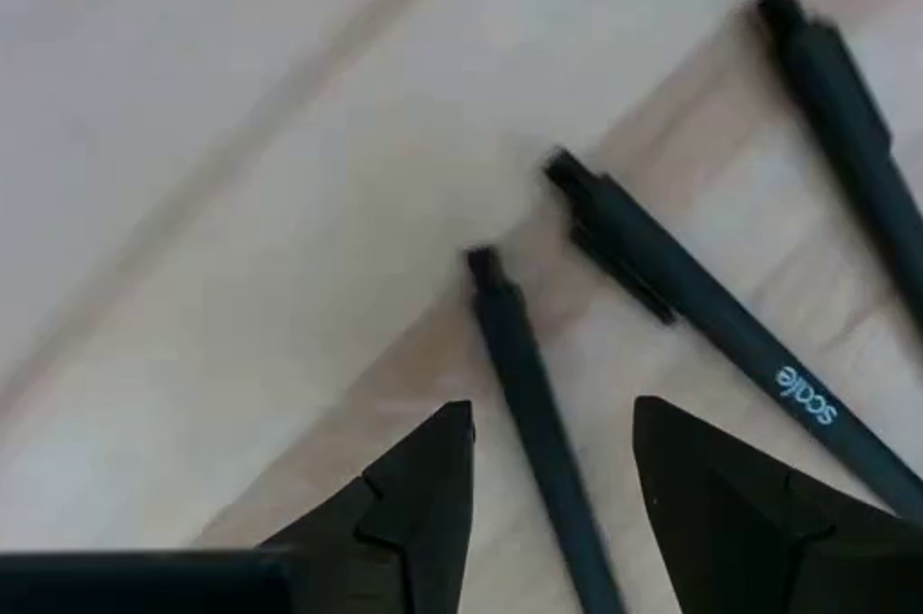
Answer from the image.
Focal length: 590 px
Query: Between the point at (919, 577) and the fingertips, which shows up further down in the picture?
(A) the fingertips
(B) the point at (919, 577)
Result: B
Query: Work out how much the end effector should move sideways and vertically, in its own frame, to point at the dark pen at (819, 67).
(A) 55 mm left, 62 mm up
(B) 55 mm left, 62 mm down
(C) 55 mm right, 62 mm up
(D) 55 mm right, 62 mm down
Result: C
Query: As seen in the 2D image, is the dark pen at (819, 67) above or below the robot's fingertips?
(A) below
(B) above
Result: B
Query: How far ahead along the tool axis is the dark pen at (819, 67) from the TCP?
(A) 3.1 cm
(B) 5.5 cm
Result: A
